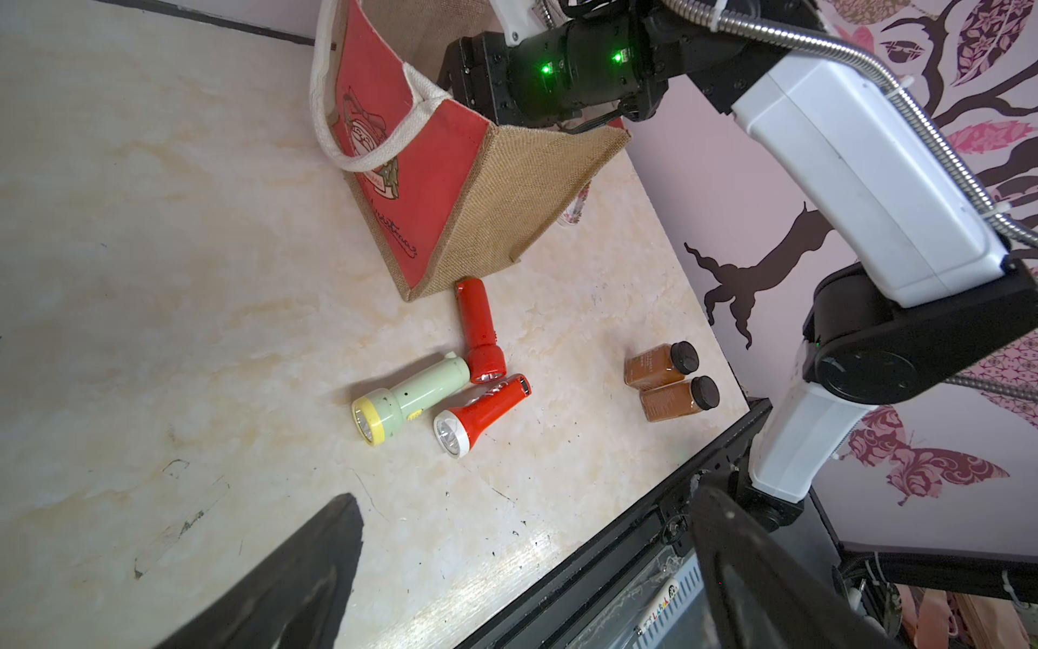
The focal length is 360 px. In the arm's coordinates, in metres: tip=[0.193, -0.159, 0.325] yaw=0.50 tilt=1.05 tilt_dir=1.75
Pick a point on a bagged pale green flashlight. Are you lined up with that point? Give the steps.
Bagged pale green flashlight: pixel (384, 409)
Going straight down, the gripper lands at: (362, 523)
Error right in the picture ≈ -0.004 m
Error up in the picture ≈ 0.087 m
Picture right, in the arm's axes = (cos(yaw), sin(yaw)) = (cos(0.50), sin(0.50)) = (0.878, 0.479)
Picture up, in the arm's axes = (-sin(yaw), cos(yaw)) = (-0.479, 0.878)
Move = error right × picture right + error up × picture up = -0.004 × (0.878, 0.479) + 0.087 × (-0.479, 0.878) = (-0.045, 0.074) m
Goal = tip + move = (0.193, -0.159) + (-0.045, 0.074) = (0.148, -0.085) m
Distance to move = √((-0.045)² + 0.074²) = 0.087 m
Lined up (within 0.02 m)? 0.087 ≥ 0.02, so no
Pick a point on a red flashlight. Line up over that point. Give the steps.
Red flashlight: pixel (484, 357)
Going straight down, the gripper lands at: (362, 523)
Error right in the picture ≈ 0.097 m
Error up in the picture ≈ 0.158 m
Picture right, in the arm's axes = (cos(yaw), sin(yaw)) = (cos(0.50), sin(0.50)) = (0.878, 0.479)
Picture up, in the arm's axes = (-sin(yaw), cos(yaw)) = (-0.479, 0.878)
Move = error right × picture right + error up × picture up = 0.097 × (0.878, 0.479) + 0.158 × (-0.479, 0.878) = (0.009, 0.185) m
Goal = tip + move = (0.193, -0.159) + (0.009, 0.185) = (0.202, 0.026) m
Distance to move = √(0.009² + 0.185²) = 0.185 m
Lined up before moving (within 0.02 m)? 0.185 ≥ 0.02, so no
